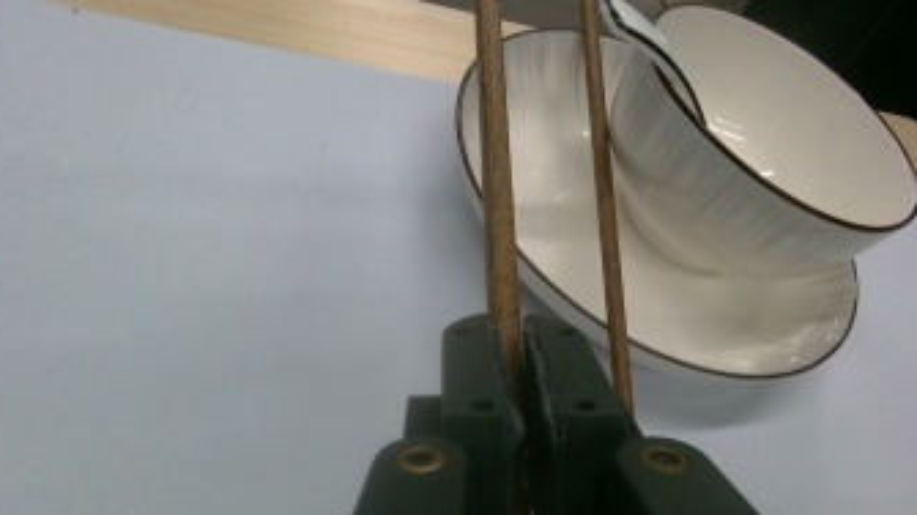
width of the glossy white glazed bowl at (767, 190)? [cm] about 9.8 cm
